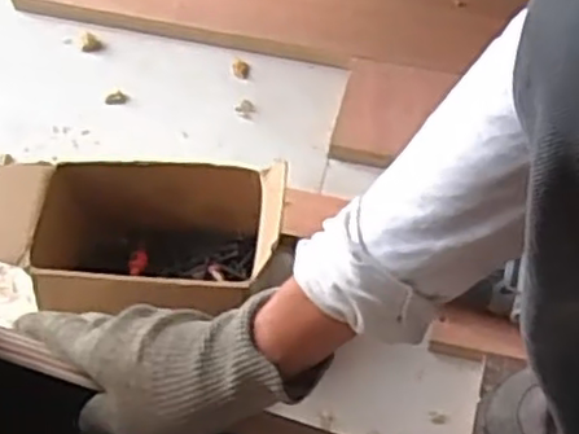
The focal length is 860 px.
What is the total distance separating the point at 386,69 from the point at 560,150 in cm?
55.5

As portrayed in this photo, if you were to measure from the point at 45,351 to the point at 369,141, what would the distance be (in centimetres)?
34.2

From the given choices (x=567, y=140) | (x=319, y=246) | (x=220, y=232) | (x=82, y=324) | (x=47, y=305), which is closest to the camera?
(x=567, y=140)

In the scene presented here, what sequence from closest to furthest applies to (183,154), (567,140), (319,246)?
(567,140), (319,246), (183,154)

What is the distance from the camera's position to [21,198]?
611 millimetres

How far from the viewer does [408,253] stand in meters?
0.403

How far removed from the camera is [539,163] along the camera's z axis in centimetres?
24.4

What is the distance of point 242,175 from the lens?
62.9cm

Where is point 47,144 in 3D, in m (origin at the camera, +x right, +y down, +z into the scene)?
(-0.209, -0.062, 0.765)

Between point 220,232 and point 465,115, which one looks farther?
point 220,232

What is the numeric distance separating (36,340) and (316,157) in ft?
1.067

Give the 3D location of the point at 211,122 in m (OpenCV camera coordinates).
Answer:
(-0.068, -0.083, 0.776)

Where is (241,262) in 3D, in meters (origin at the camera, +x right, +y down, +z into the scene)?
(-0.037, 0.036, 0.675)

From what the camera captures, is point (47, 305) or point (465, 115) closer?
point (465, 115)

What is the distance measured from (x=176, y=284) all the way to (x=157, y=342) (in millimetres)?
121

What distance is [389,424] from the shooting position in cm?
62.3

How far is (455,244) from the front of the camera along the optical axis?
15.71 inches

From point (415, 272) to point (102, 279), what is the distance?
25.2 cm

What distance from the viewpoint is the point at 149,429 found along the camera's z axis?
0.438m

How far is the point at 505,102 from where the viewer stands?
0.373m

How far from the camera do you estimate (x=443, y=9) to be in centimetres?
81.1

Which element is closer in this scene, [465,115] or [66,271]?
[465,115]

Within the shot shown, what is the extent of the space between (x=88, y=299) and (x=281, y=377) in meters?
0.196
